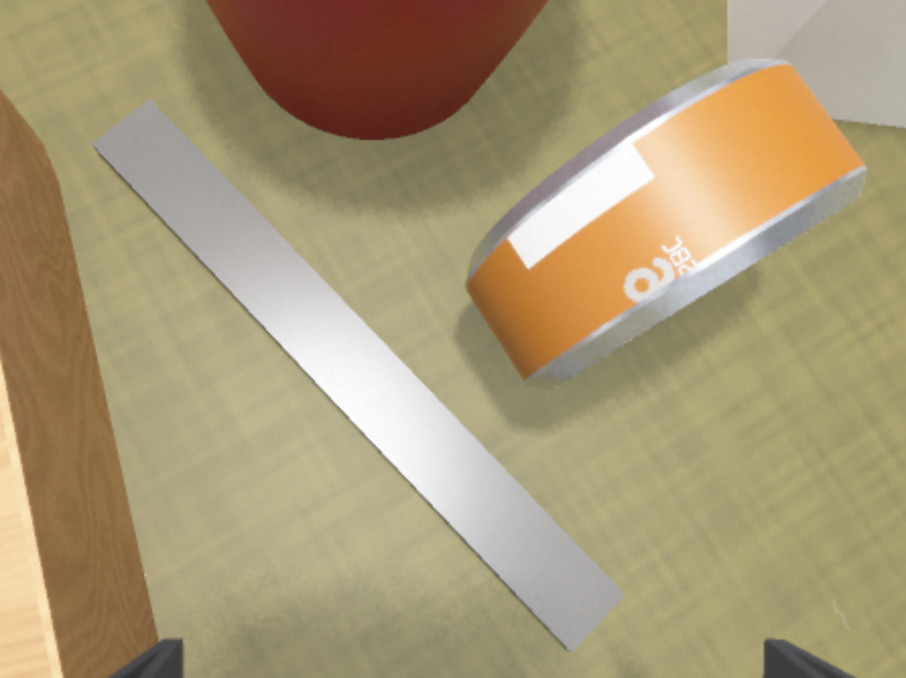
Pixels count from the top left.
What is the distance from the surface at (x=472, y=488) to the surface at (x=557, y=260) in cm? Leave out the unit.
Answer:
7
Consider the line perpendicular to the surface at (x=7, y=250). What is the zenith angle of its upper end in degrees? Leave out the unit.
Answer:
90
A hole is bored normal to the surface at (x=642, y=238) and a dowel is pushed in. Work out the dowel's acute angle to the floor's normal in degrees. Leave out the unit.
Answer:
32
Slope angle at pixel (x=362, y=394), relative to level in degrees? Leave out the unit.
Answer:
0
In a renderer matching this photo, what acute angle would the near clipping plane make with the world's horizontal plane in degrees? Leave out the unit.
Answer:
15
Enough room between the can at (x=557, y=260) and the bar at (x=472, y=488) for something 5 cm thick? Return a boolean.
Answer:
False
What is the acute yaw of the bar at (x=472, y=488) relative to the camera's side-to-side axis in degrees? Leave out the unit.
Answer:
46
